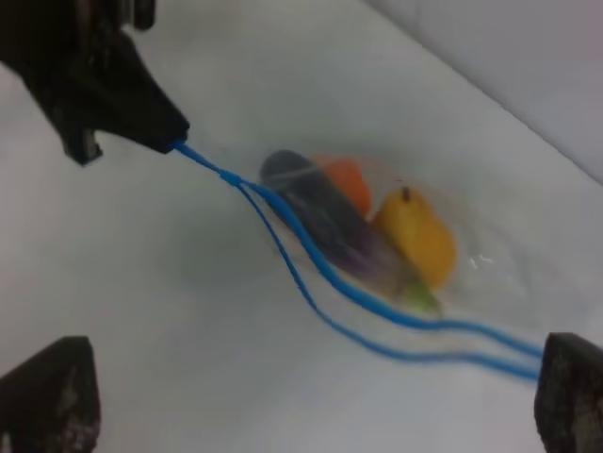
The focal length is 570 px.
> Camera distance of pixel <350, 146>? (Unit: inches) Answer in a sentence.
The distance from the camera to pixel <350, 146> is 21.6 in.
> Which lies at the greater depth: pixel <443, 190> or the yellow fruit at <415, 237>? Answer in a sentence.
Given pixel <443, 190> and the yellow fruit at <415, 237>, the farther one from the lens is pixel <443, 190>.
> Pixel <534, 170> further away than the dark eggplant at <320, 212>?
Yes
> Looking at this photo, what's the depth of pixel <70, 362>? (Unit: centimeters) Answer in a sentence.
Seen from the camera, pixel <70, 362> lies at a depth of 11.1 cm.
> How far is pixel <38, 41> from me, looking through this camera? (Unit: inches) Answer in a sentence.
Pixel <38, 41> has a depth from the camera of 13.1 in.
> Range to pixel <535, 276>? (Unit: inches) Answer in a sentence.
Pixel <535, 276> sits 19.3 in from the camera.
